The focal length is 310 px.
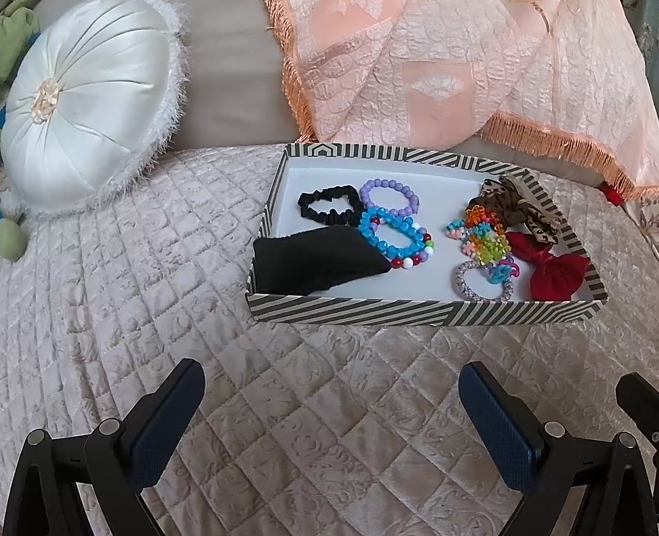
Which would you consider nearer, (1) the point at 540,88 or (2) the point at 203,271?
(2) the point at 203,271

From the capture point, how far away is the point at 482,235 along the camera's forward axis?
279mm

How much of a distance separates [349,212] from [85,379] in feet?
0.94

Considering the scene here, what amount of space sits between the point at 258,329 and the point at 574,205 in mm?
491

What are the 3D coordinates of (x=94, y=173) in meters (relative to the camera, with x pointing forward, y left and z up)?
(0.301, 0.309, 0.129)

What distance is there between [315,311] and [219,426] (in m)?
0.10

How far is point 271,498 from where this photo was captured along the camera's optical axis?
141 millimetres

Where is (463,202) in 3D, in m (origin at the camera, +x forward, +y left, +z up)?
(0.336, -0.159, 0.080)

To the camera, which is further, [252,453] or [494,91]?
[494,91]

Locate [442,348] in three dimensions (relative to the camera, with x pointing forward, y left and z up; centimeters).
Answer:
(21.6, -8.6, -6.1)

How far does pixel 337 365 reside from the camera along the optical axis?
0.680 feet

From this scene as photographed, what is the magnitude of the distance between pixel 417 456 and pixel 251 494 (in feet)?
0.35

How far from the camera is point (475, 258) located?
272 mm

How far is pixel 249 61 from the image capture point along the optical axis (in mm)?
381

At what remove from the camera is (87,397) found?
16.9 cm

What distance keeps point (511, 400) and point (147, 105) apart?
1.470ft

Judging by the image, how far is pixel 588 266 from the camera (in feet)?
0.77

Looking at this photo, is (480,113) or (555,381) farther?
(480,113)

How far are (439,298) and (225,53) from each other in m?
0.46

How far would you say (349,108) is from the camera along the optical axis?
0.39 metres

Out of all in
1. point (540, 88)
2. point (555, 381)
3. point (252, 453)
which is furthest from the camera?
point (540, 88)

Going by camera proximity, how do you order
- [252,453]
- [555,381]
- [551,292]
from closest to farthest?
[252,453], [555,381], [551,292]

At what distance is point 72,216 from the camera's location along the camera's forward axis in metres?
0.33
